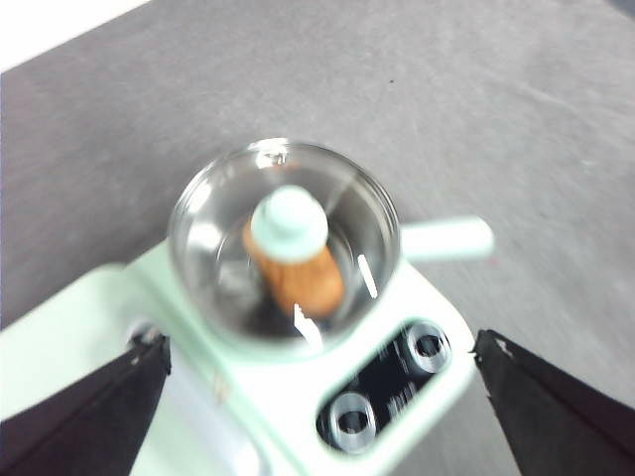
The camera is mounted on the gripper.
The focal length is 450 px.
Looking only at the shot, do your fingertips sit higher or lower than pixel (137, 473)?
The fingertips are higher in the shot.
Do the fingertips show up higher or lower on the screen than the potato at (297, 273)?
In the image, the fingertips appear lower than the potato at (297, 273).
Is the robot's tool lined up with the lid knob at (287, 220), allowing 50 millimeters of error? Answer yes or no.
Yes.
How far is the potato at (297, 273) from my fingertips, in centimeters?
18.3 centimeters from the fingertips.
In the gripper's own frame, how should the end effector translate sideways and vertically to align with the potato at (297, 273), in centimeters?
It's 2.0 centimeters left and 5.8 centimeters down in the gripper's frame.
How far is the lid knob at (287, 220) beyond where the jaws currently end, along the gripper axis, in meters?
Roughly 0.152 meters ahead of the tips.
